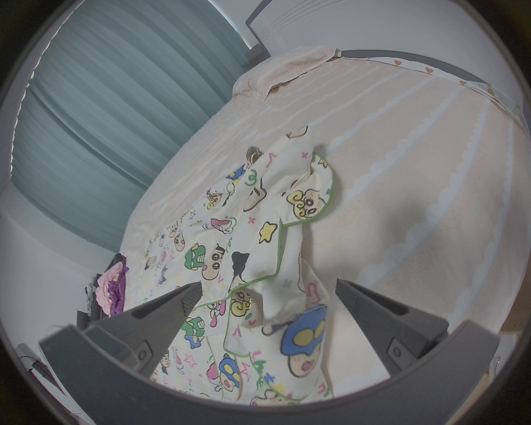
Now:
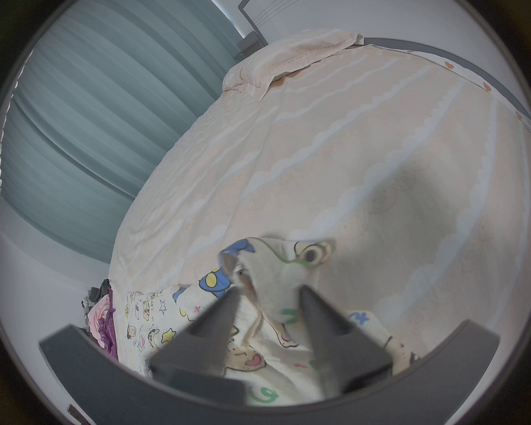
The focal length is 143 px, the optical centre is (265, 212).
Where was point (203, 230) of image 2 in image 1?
[226, 167]
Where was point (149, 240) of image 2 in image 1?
[177, 194]
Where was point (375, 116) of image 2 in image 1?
[320, 106]
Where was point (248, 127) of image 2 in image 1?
[254, 118]
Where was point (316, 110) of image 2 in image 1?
[292, 107]
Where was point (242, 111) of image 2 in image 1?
[249, 109]
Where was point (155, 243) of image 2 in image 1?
[185, 192]
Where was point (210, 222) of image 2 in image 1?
[231, 163]
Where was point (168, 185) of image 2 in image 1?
[191, 160]
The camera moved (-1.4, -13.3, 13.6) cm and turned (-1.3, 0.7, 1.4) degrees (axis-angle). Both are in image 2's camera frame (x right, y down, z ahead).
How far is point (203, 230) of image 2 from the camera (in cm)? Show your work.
Match in image 1: (226, 167)
Lens distortion: small
Without the rotation = (226, 167) rotated by (1.3, -0.7, -1.4) degrees = (223, 164)
Disparity in y = 164 - 230 = -66 px
Pixels from centre = 164 - 212 = -48 px
Depth = (focal length * move down - pixels from centre * move ahead) / disparity = (143 * (-13.3) - (-48) * 13.6) / (-66) = (-1901.9 - (-652.8)) / (-66) = -1249.1 / (-66) = 18.9 cm
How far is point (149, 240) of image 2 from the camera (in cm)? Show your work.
Match in image 1: (177, 194)
Lens distortion: too large to triangulate
Depth by eye ≈ 29.2 cm
